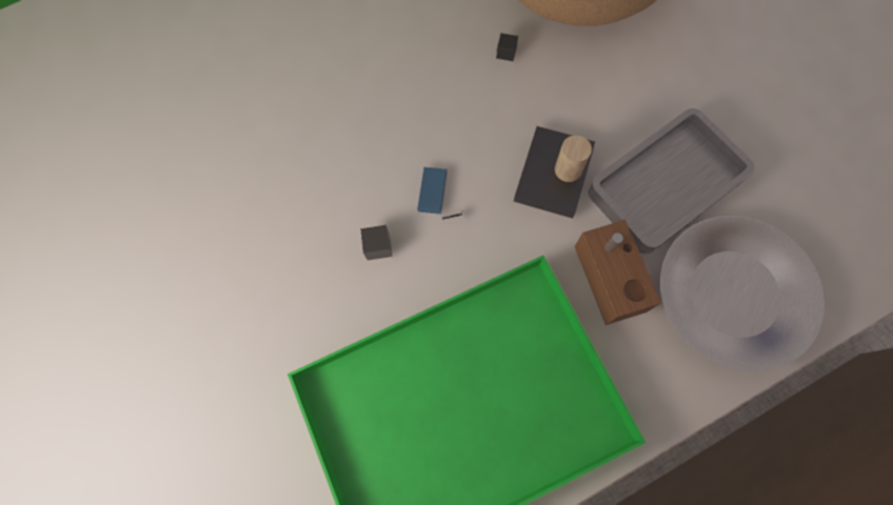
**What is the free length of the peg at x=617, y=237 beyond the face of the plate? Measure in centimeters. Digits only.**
3

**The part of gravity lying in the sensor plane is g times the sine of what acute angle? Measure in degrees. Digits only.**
17

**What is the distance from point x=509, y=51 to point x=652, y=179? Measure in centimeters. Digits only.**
24

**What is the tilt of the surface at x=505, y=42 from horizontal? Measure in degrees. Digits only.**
1

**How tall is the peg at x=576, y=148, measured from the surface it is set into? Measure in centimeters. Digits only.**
5

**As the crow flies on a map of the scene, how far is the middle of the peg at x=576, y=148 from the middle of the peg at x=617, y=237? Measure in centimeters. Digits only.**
11

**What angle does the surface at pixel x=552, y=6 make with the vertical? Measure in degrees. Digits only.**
7

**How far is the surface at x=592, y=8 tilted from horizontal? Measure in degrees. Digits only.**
87

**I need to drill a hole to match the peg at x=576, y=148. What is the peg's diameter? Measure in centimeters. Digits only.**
3

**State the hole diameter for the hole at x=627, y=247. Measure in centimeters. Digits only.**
1

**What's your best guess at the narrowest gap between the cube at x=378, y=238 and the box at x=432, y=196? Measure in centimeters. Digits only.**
4

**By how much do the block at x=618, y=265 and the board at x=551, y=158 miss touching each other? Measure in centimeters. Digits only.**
3

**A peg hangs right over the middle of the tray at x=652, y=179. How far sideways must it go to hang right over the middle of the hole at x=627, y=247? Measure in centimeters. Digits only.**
11

